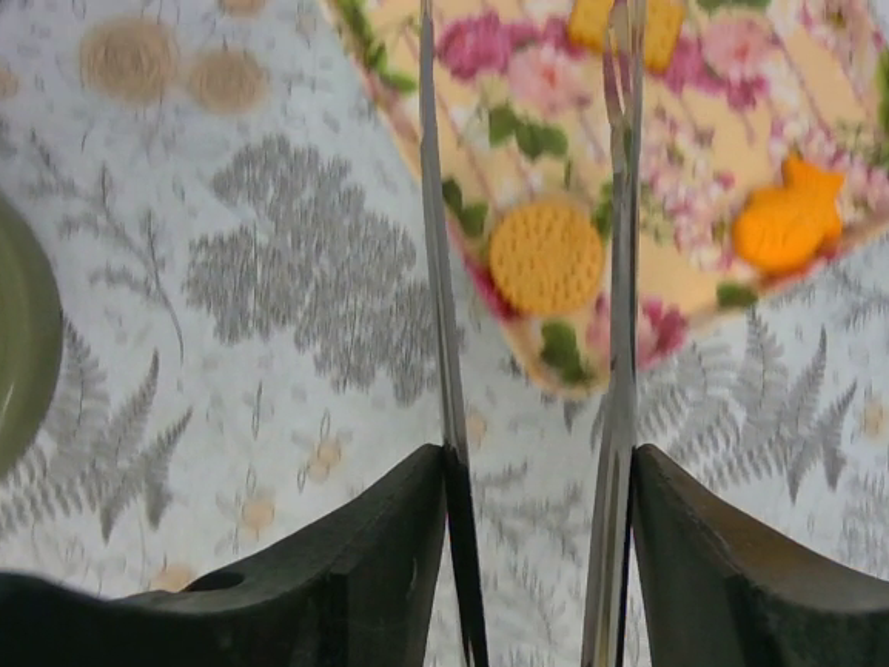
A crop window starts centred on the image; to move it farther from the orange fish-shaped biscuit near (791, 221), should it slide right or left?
left
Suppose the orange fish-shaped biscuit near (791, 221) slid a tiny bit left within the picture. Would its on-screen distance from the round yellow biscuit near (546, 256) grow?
no
